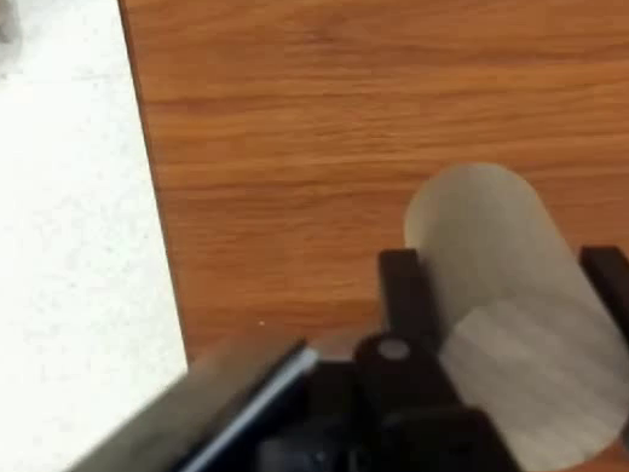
Input: Compare the depth of the table @ (555,16) and the cylindrical block @ (524,308). Which is farther?
A: the table
B: the cylindrical block
Output: A
Input: Identify whichever of pixel (235,44) and pixel (86,426) lies farther from the camera.
A: pixel (235,44)
B: pixel (86,426)
Output: B
Input: If I'm looking through this camera, how far away is pixel (511,323)?
A: 0.083 metres
B: 0.135 metres
Output: B
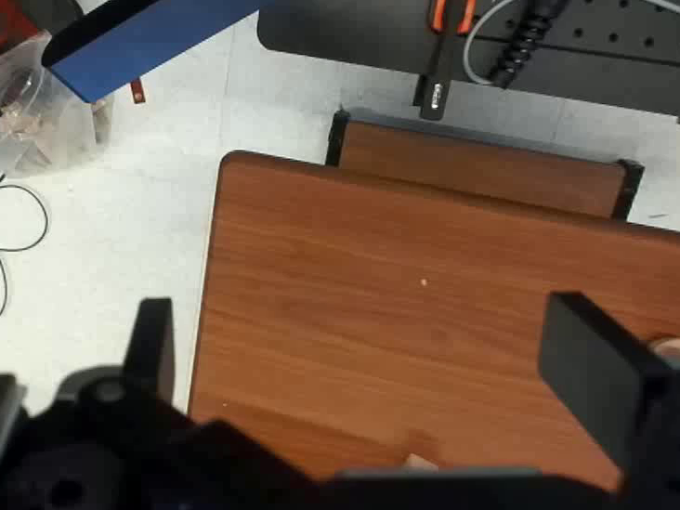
Input: Compare the depth of the table @ (357,244) and pixel (189,114). Which is farther?
A: the table @ (357,244)
B: pixel (189,114)
Output: B
Input: Identify whichever of pixel (305,10) and pixel (540,133) lies farther from the camera.
A: pixel (305,10)
B: pixel (540,133)
Output: B
Input: If I'm looking through this camera, how far away is pixel (380,365)?
A: 1.128 metres
B: 0.638 metres
C: 0.361 metres
D: 1.994 metres
Output: B
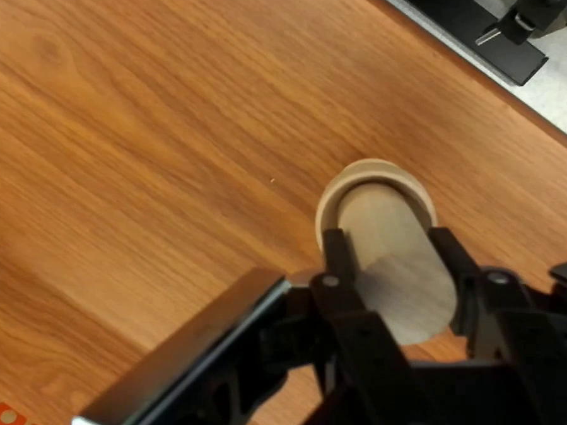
Input: Compare the depth of pixel (445,52) and the cylindrical block @ (381,223). Which is farther?
A: the cylindrical block @ (381,223)
B: pixel (445,52)
Output: B
Input: Identify whichever of pixel (556,173) and pixel (60,403) lies farther from the camera.
A: pixel (60,403)
B: pixel (556,173)
Output: A
Input: If I'm looking through this camera, how far away is pixel (402,84)?
A: 0.045 metres
B: 0.079 metres
C: 0.140 metres
D: 0.246 metres
Output: D
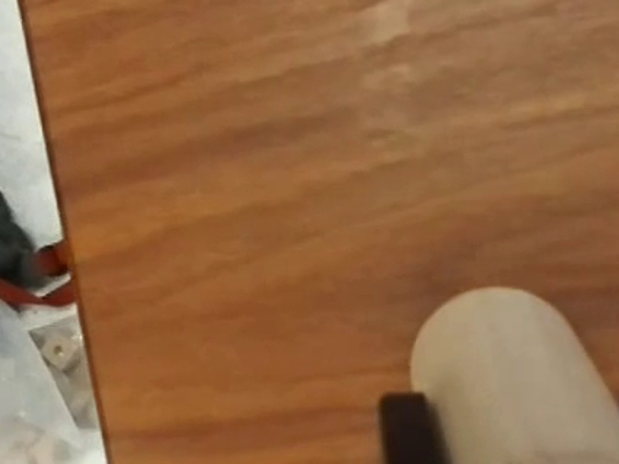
Input: Compare the depth of pixel (70,315) and pixel (599,394). Which is farther?
A: pixel (599,394)
B: pixel (70,315)
Output: B
Input: Identify whichever of pixel (25,223) and pixel (510,8) lies farther from the camera.
A: pixel (25,223)
B: pixel (510,8)
Output: A
Input: If I'm looking through this camera, how far away is pixel (559,110)?
A: 0.112 metres
B: 0.202 metres
C: 0.062 metres
Output: B
